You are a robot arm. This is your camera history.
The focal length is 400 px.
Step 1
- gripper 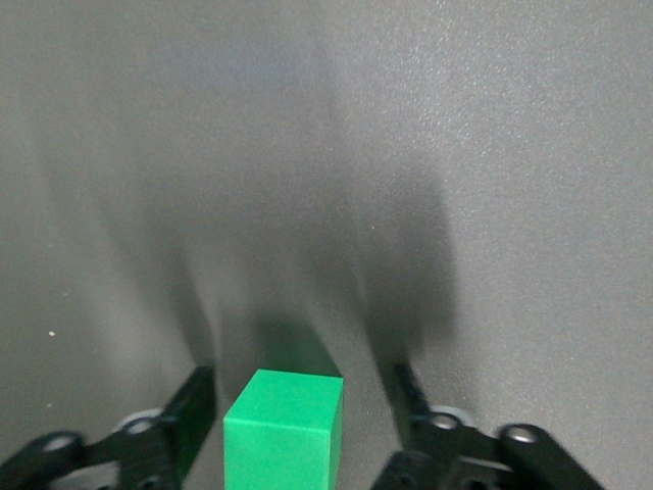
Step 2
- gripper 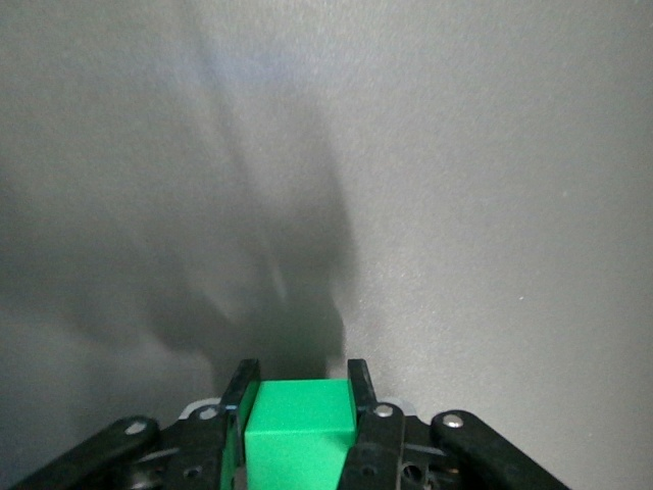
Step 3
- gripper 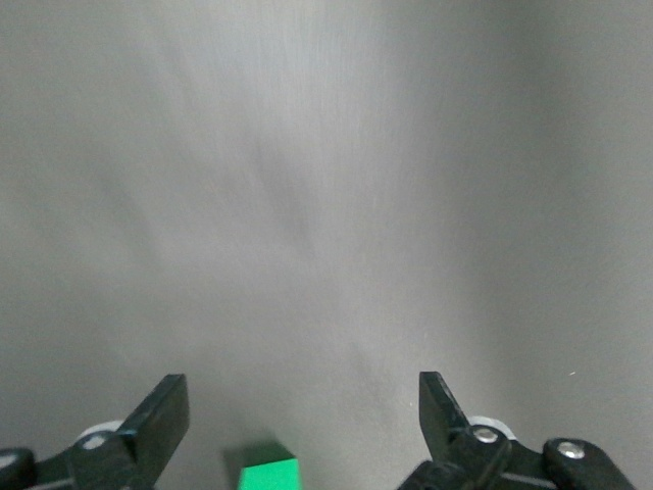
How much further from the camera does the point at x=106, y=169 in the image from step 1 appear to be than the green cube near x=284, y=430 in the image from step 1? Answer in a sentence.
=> With the green cube near x=284, y=430 in the image from step 1 set to zero depth, the point at x=106, y=169 in the image from step 1 sits at 2.9 centimetres.
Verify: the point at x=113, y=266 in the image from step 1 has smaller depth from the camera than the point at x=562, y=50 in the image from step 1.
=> No.
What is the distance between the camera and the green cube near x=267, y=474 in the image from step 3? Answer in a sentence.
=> Looking through the camera, the green cube near x=267, y=474 in the image from step 3 is about 25.1 centimetres away.
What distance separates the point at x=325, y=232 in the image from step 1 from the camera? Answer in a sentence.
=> Relative to the camera, the point at x=325, y=232 in the image from step 1 sits at a depth of 14.3 centimetres.
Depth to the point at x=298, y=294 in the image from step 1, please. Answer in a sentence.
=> In camera coordinates, the point at x=298, y=294 in the image from step 1 has a depth of 14.9 centimetres.
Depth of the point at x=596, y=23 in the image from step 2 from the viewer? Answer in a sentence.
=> The camera is separated from the point at x=596, y=23 in the image from step 2 by 14.6 centimetres.
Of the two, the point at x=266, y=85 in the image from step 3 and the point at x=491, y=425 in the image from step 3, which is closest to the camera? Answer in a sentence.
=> From the camera's viewpoint, the closer of the point at x=266, y=85 in the image from step 3 and the point at x=491, y=425 in the image from step 3 is the point at x=491, y=425 in the image from step 3.
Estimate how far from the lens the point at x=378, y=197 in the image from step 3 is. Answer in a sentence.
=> The z-distance from the camera to the point at x=378, y=197 in the image from step 3 is 24.1 centimetres.
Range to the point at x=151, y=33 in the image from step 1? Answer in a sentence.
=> Seen from the camera, the point at x=151, y=33 in the image from step 1 lies at a depth of 14.0 centimetres.
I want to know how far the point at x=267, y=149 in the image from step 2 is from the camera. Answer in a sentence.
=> In camera coordinates, the point at x=267, y=149 in the image from step 2 has a depth of 14.3 centimetres.
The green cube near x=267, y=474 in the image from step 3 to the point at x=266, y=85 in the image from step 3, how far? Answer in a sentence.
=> The straight-line distance between the green cube near x=267, y=474 in the image from step 3 and the point at x=266, y=85 in the image from step 3 is 23.9 centimetres.
